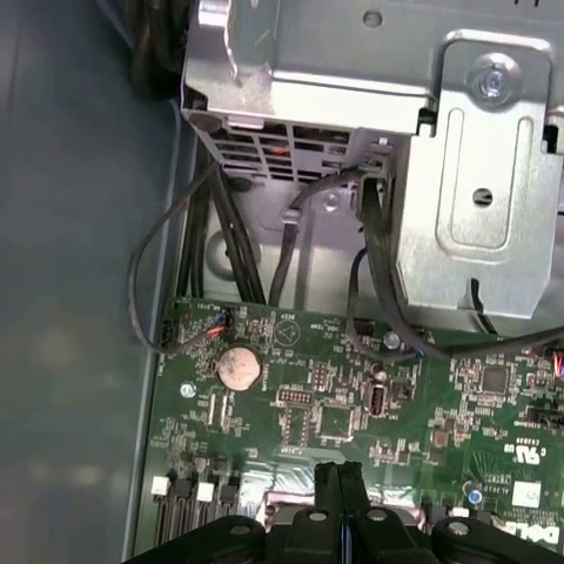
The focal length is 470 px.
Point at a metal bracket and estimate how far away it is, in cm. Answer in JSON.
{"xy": [478, 182], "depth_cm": 14.3}
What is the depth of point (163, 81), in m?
0.17
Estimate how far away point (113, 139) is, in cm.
15.6
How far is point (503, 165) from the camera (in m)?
0.14
